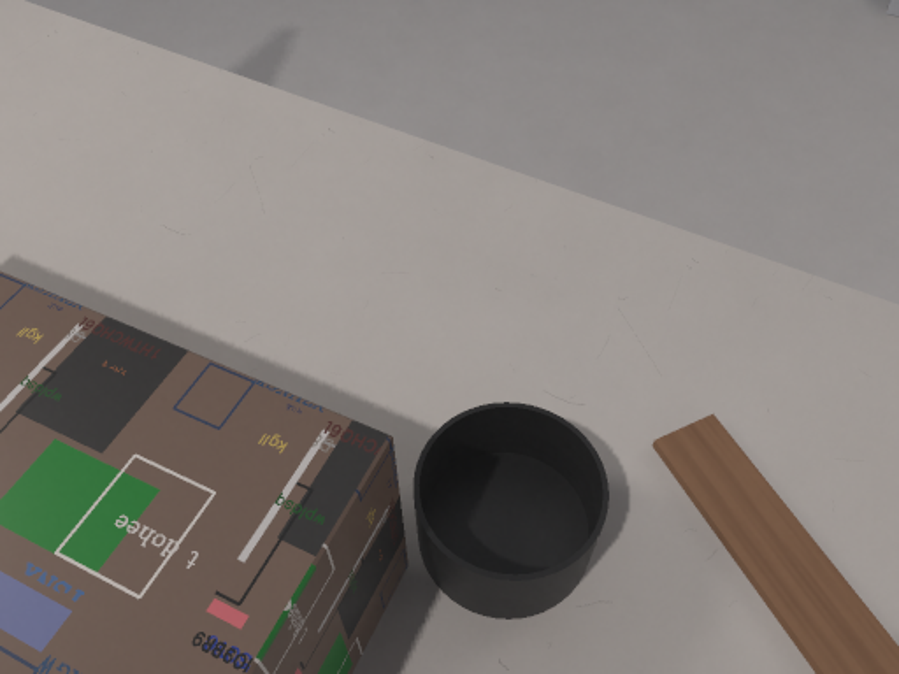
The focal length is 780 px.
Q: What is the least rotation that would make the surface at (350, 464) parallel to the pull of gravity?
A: 90 deg
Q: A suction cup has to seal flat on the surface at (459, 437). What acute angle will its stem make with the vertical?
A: 90 deg
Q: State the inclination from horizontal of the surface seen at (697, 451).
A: 0 deg
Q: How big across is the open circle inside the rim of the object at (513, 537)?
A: 5.5 cm
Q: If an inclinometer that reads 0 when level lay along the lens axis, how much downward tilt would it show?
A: 53 deg
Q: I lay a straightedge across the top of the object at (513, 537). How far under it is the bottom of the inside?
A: 3.0 cm
